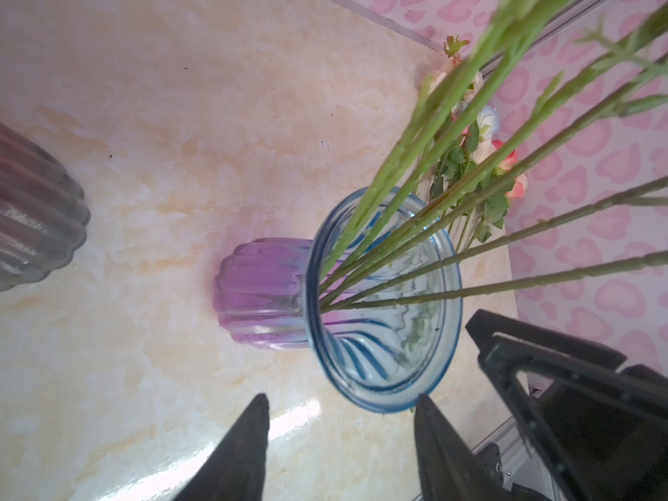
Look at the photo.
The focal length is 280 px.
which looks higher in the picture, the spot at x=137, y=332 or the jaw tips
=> the spot at x=137, y=332
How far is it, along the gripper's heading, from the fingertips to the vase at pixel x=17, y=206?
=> 80 mm
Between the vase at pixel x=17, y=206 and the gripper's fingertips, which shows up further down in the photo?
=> the gripper's fingertips
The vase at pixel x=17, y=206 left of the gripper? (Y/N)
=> Y
